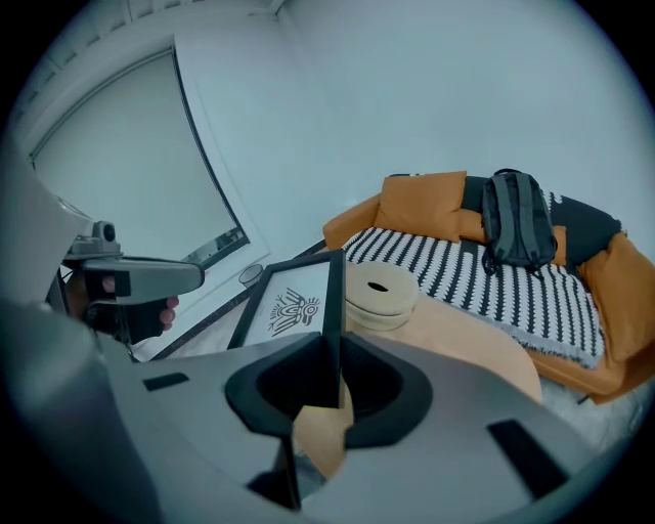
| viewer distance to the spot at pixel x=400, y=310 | 0.31 metres |
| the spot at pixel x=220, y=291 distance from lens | 1.18 metres |
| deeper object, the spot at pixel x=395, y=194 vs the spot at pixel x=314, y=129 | the spot at pixel x=314, y=129 |
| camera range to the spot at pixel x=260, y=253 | 1.35 metres |
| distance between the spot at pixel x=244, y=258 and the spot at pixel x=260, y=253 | 0.16 metres |
